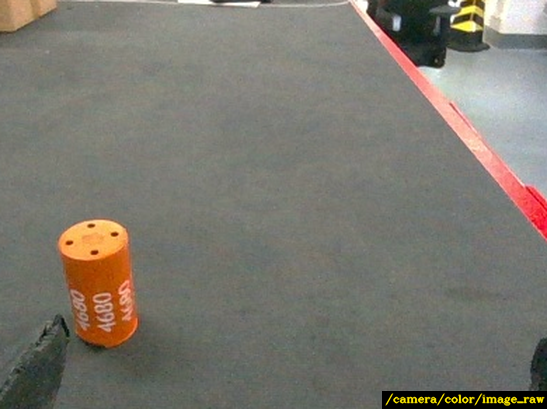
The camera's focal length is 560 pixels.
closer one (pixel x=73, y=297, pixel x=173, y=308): Pixel x=73, y=297.
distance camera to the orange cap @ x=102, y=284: 353 millimetres.
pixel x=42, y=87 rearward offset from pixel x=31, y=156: 209 millimetres.
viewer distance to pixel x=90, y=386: 355 millimetres.
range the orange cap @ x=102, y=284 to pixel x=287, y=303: 149 millimetres.
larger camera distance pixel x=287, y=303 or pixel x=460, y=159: Pixel x=460, y=159.
